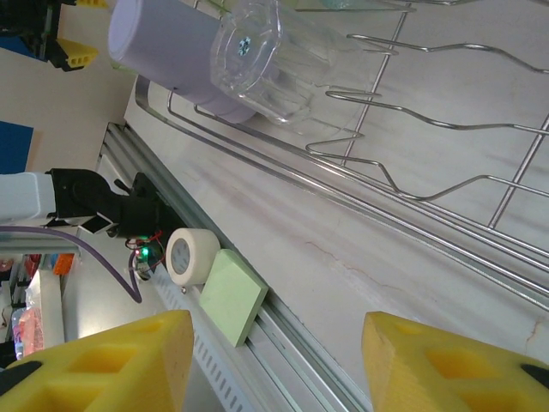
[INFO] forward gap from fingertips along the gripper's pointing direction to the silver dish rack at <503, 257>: 100 mm.
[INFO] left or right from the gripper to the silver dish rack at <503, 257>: Right.
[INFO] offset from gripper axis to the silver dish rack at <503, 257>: 139 mm to the right; 48 mm down.
